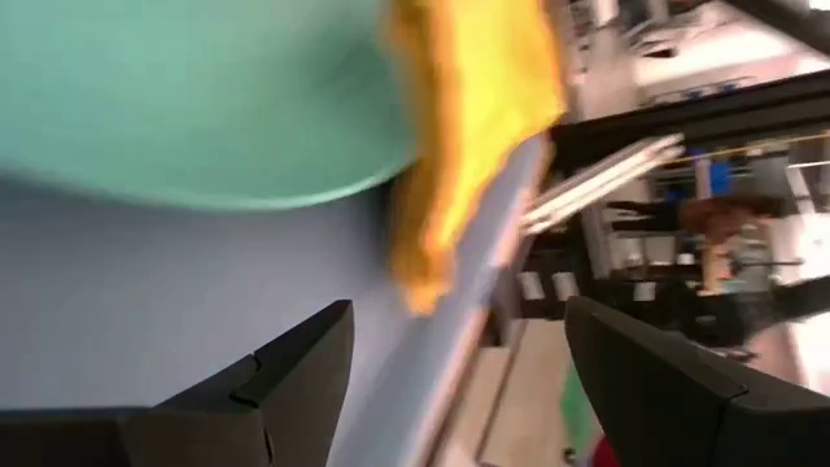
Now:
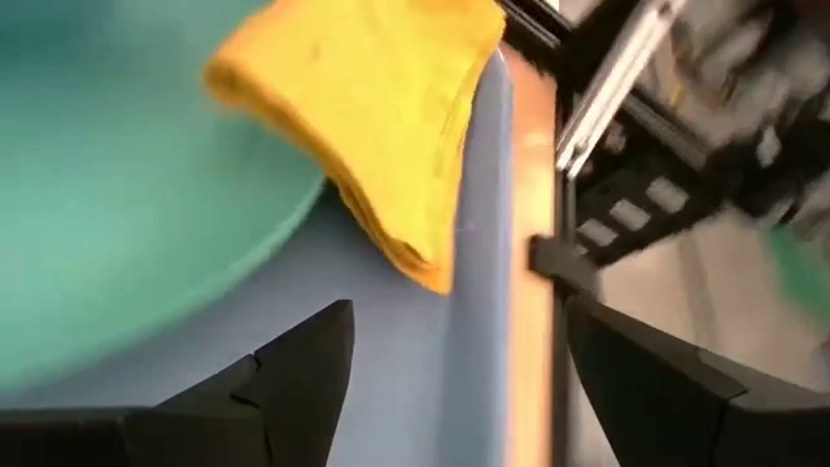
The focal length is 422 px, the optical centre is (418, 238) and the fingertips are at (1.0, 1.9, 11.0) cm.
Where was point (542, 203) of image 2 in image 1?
[510, 241]
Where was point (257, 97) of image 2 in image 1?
[429, 47]
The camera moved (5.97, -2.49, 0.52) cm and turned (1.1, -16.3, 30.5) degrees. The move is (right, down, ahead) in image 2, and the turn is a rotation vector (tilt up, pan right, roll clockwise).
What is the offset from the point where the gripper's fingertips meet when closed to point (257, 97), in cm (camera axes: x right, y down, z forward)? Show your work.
Same point in image 1: (429, 47)
Lens distortion: small
With the camera's turn undone = (429, 47) rotated by (-1.1, 16.3, -30.5) degrees = (447, 43)
Disparity in x = 447 - 257 = 190 px
Pixels from centre = 447 - 418 = 29 px
Depth = (focal length · move right - pixels from centre · move ahead) / disparity = (422 · 5.97 - 29 · 0.52) / 190 = (2519.34 - 15.08) / 190 = 2504.26 / 190 = 13.2 cm
Right of the camera = (x - centre x) · depth / focal length = (257 - 418) · 13.2 / 422 = -5.0 cm
Down from the camera = (y - centre y) · depth / focal length = (97 - 238) · 13.2 / 422 = -4.4 cm
From the fingertips = (right, down, depth) - fingertips = (-5.0, -4.4, 13.2) - (1.0, 1.9, 11.0) = (-6.0, -6.3, 2.2) cm
Is that point where the fingertips would close? no
